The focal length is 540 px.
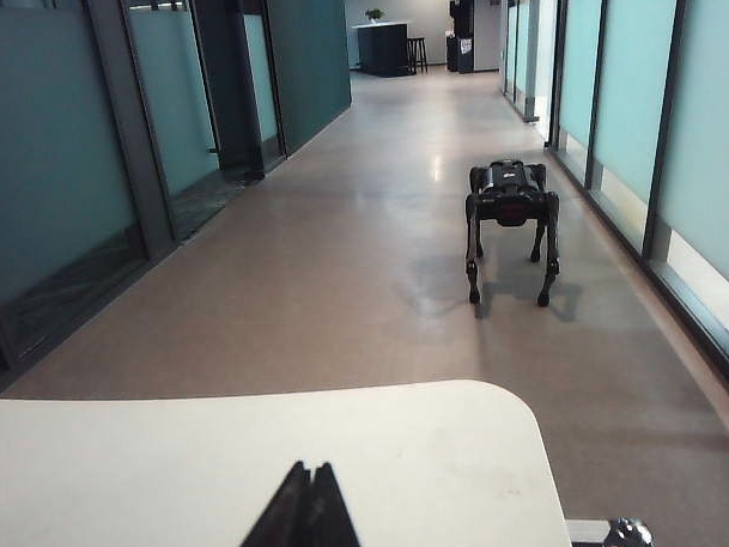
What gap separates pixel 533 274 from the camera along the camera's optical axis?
235.4cm

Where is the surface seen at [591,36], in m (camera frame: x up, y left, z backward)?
(1.350, -1.296, -3.117)

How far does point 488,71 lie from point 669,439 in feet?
23.107

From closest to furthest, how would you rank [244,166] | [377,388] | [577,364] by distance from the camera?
[377,388], [577,364], [244,166]

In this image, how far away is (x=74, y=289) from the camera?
222.5cm

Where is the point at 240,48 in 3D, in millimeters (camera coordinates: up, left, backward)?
(1578, 872, -3839)

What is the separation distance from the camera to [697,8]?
1827mm

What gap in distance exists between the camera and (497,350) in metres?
1.829

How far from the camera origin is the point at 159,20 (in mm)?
2899

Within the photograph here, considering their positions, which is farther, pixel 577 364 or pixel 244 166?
pixel 244 166

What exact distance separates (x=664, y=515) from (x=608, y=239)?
1687 mm

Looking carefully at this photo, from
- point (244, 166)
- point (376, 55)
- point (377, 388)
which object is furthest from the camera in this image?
point (376, 55)

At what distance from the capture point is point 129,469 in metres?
0.364

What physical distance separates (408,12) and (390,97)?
133.5 cm

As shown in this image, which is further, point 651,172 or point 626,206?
point 626,206

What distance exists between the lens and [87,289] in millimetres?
2300

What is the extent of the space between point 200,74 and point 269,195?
0.877m

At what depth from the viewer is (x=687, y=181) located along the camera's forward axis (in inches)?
76.37

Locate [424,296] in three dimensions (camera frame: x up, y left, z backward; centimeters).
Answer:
(-9.4, -24.6, -223.3)

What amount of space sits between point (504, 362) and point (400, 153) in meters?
3.256

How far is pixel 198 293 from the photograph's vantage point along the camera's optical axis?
2.408 metres

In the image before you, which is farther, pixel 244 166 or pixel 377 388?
pixel 244 166

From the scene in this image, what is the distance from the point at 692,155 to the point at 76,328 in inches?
93.49
